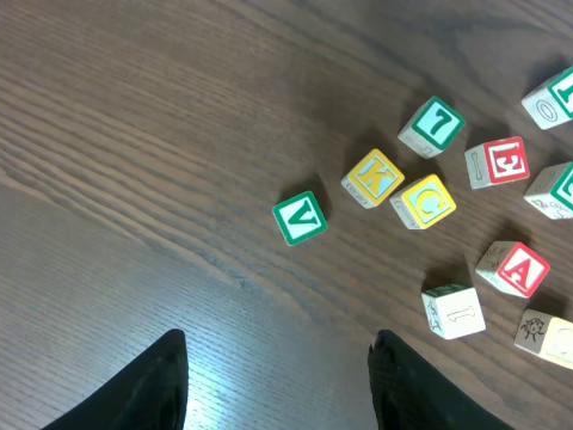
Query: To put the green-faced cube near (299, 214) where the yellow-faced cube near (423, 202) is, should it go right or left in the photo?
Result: right
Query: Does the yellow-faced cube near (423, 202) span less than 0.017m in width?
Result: nope
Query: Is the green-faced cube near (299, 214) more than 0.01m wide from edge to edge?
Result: yep
